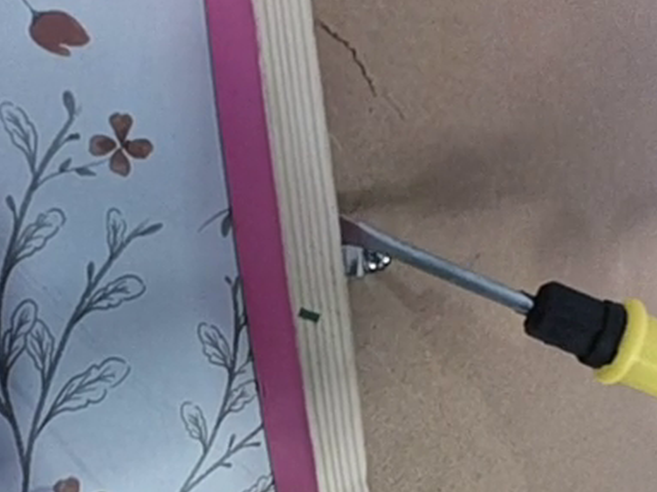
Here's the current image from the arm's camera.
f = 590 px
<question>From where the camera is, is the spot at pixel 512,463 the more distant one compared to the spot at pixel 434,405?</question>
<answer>yes</answer>
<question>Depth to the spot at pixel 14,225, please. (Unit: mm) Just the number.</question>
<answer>98</answer>
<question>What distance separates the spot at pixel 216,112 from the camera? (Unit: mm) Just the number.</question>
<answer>123</answer>
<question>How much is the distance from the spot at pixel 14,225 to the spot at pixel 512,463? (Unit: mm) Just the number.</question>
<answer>159</answer>
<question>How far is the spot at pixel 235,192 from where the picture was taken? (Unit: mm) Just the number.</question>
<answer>123</answer>
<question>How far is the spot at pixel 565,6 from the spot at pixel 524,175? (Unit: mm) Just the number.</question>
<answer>72</answer>
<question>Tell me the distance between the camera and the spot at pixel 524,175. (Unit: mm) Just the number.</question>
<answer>171</answer>
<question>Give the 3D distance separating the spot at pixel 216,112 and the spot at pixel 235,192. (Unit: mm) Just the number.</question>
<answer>18</answer>
